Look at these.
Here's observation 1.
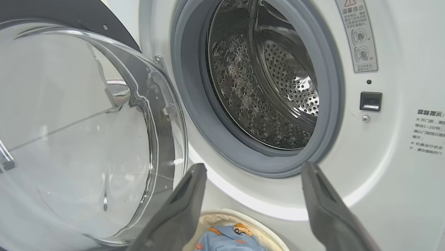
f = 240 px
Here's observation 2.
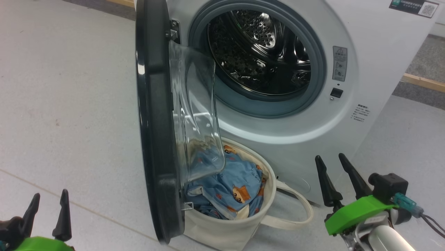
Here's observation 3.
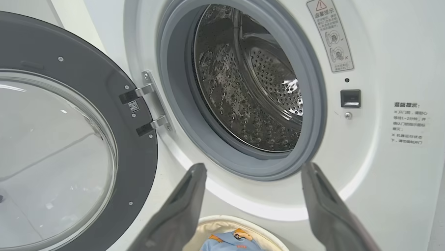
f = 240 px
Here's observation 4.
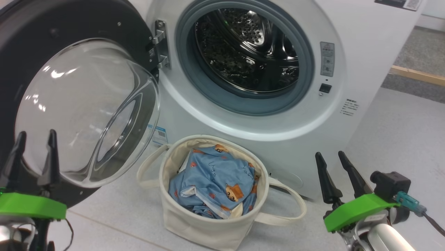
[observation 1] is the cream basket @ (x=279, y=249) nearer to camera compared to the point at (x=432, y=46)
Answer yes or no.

no

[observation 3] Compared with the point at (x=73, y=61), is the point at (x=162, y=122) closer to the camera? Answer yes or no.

no

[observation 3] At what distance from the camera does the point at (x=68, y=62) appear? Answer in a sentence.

The depth of the point at (x=68, y=62) is 435mm.

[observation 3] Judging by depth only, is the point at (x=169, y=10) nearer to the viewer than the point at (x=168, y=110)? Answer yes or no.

yes

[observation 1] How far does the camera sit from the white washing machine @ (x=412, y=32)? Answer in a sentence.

The depth at the white washing machine @ (x=412, y=32) is 196mm.

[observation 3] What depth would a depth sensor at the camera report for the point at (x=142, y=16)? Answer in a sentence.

The camera is separated from the point at (x=142, y=16) by 452mm.

